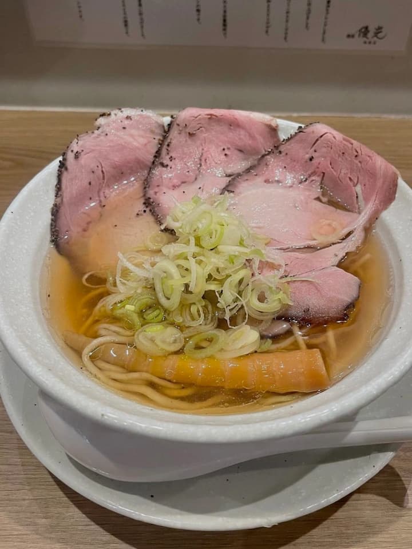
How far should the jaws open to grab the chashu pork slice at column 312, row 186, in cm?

8.0

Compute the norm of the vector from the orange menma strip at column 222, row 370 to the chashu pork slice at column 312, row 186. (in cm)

12.4

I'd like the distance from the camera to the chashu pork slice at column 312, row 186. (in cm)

40.0

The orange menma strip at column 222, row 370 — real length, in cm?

11.2

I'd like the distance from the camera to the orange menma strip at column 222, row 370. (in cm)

32.6

